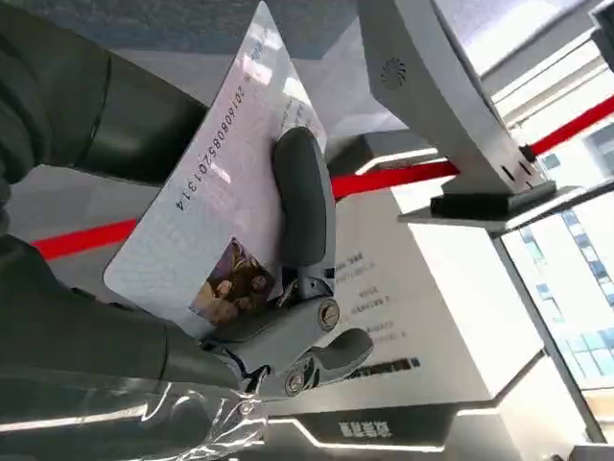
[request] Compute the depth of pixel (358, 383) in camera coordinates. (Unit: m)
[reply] 3.82 meters.
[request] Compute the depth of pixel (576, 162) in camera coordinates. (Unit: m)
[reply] 3.26 meters.
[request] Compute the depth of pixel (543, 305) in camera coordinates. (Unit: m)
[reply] 3.64 meters.
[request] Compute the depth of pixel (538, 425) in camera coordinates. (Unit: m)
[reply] 3.04 meters.
